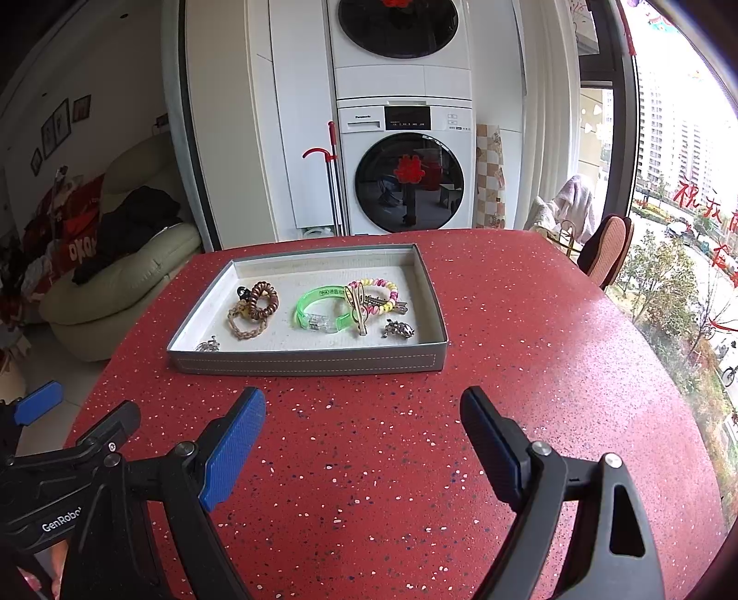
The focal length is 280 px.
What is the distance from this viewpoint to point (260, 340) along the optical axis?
30.8 centimetres

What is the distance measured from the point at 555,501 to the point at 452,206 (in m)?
1.354

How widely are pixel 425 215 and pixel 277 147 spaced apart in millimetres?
754

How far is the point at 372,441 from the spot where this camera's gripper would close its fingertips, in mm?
101

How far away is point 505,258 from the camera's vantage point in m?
0.427

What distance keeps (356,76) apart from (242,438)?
4.255ft

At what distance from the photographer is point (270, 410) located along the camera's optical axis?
23.8 cm

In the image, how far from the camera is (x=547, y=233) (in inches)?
28.91

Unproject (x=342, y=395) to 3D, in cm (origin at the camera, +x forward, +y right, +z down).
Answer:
(24.7, -1.7, 7.2)

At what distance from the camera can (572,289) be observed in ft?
1.127

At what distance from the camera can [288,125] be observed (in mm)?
1034

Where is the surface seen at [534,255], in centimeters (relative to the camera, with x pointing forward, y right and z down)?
(42.9, 30.8, -10.5)

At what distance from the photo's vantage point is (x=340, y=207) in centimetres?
108.1

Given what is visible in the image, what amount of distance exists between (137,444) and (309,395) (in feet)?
0.643

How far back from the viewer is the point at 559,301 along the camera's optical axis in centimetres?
32.5

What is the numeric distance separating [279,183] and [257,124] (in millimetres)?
327

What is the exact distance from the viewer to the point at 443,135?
40.06 inches

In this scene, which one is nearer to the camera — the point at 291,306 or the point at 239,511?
the point at 239,511

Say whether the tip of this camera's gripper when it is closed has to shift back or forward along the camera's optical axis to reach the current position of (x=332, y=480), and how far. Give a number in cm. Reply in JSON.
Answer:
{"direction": "forward", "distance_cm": 5.4}

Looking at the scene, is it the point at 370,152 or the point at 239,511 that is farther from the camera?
the point at 370,152

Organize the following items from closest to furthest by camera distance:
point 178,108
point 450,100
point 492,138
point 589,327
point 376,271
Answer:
point 589,327 → point 376,271 → point 178,108 → point 450,100 → point 492,138

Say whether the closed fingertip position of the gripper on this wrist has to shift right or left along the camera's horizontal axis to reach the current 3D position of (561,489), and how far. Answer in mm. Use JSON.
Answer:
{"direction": "right", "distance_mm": 51}

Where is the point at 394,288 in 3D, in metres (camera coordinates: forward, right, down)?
(0.337, 0.039, -0.032)

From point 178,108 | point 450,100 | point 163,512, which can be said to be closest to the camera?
point 163,512

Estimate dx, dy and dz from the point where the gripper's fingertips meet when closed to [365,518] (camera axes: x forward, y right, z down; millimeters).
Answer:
(30, 2, 103)

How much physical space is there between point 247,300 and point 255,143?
784 millimetres

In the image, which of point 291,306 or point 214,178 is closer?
point 291,306
